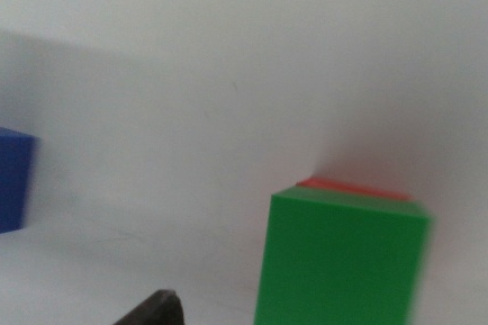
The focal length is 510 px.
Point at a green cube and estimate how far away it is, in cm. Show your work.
Location: (345, 237)
Opposite edges: (263, 264), (414, 286)
Span in pixels = √((414 - 263)² + (286 - 264)²) = 153 px
Actual span ≈ 5.2 cm
Depth = focal length · actual span / span in pixels = 510 · 5.2 / 153 = 17.3 cm
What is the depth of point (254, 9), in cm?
26.7
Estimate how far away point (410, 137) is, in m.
0.262
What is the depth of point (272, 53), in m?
0.268
